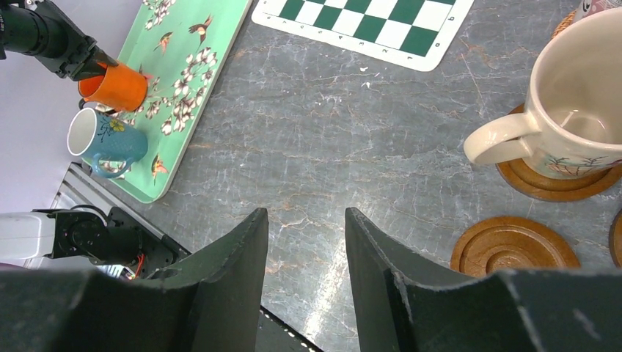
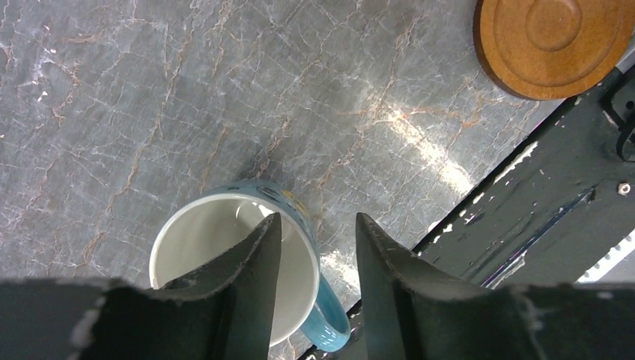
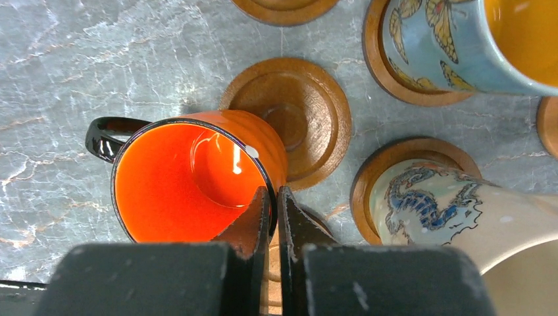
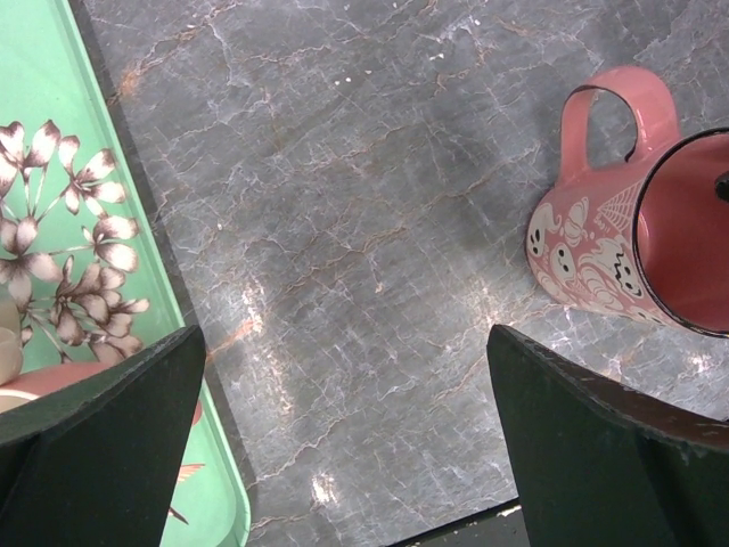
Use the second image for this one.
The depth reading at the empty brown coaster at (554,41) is 231 mm.
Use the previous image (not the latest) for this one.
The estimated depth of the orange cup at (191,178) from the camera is 199 mm.
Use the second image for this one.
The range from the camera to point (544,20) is 229 mm.
